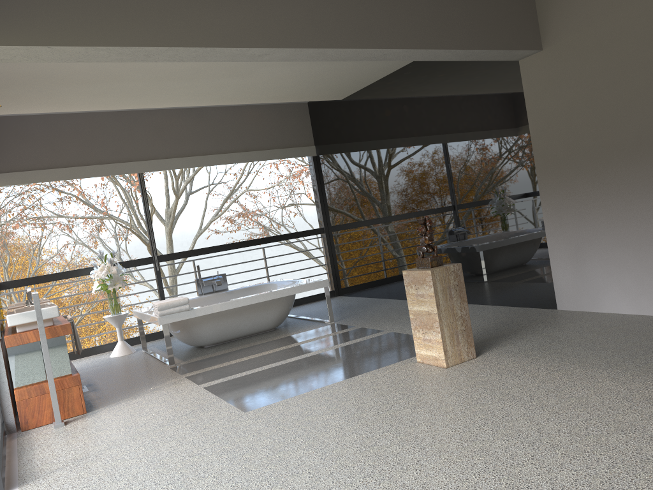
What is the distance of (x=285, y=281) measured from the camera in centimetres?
718

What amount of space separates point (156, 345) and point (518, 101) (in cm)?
495

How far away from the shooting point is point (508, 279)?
568 centimetres

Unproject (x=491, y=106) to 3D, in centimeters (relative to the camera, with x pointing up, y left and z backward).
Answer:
(129, -161, -552)

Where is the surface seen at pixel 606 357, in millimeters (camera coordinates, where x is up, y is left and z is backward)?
(-754, -1787, -3605)

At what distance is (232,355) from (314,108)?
4.30 m

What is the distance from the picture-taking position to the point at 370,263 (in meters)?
7.81

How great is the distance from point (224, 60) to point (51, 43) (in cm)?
109

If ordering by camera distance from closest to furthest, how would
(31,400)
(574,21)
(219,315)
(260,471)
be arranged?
(260,471) → (31,400) → (574,21) → (219,315)

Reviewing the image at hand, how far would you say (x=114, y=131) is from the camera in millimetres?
7237

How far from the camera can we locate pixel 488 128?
18.4 feet

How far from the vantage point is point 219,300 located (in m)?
7.00

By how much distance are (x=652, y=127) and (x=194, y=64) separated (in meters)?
3.86

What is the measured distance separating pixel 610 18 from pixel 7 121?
6383mm

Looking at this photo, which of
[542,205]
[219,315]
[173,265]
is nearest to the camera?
[542,205]

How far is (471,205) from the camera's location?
5.97 metres

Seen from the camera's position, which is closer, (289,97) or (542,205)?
(542,205)

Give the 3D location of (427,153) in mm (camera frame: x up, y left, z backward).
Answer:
(977, -1151, -6438)

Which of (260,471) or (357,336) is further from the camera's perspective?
(357,336)

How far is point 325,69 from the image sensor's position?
6124 millimetres

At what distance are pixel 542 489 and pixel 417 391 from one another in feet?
4.68

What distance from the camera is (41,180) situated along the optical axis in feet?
22.3

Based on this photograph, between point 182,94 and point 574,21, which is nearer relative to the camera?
point 574,21
